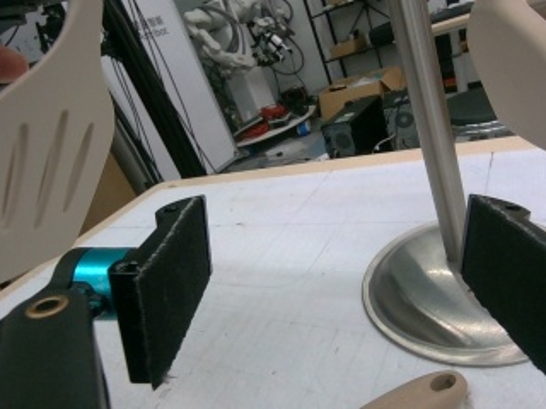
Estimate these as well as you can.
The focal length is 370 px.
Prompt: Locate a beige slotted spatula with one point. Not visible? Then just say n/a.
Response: (x=28, y=171)

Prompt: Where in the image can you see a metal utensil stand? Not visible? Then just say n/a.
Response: (x=425, y=290)

